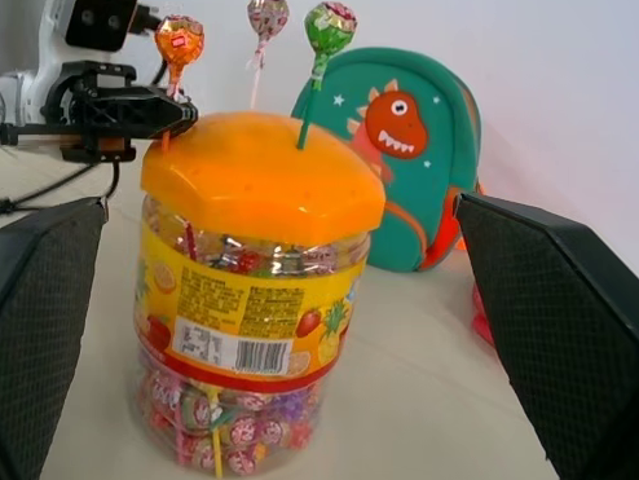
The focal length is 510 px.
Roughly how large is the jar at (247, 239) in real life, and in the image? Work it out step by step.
True size ≈ 22.6 cm
Edges: (181, 462), (283, 118)
Size in pixels = √((283 - 181)² + (462 - 118)²) = 359 px
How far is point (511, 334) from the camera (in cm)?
8.1
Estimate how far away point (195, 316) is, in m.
0.276
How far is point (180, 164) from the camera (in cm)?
28.1
